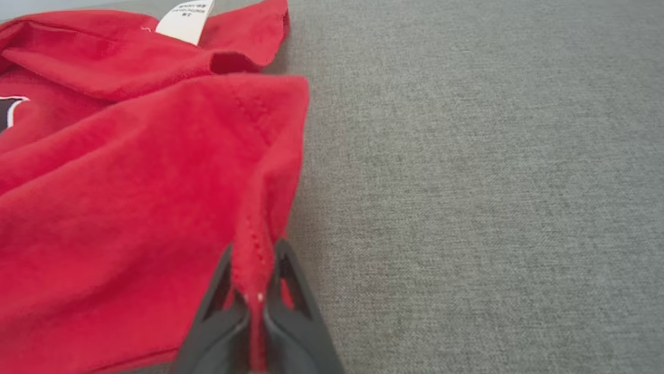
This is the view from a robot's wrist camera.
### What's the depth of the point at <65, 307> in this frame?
~13.2 cm

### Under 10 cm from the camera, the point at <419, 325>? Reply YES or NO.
NO

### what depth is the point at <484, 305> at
~14.9 cm

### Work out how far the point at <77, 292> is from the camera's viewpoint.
~13.2 cm

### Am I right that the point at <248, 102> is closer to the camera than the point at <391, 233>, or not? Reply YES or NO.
YES

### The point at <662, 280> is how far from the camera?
~15.5 cm

